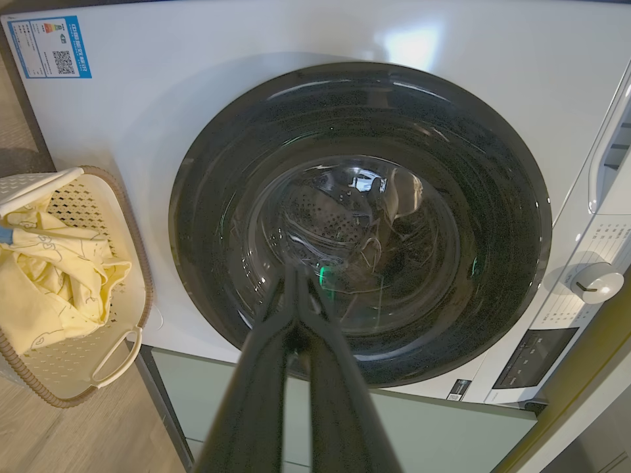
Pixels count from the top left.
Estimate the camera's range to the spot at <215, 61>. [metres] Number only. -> 0.329
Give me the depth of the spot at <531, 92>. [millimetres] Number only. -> 321
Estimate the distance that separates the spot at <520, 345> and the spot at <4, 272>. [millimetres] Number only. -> 699
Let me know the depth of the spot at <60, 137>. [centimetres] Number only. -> 40.3
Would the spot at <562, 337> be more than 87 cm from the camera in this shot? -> No.
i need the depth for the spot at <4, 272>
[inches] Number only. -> 13.6
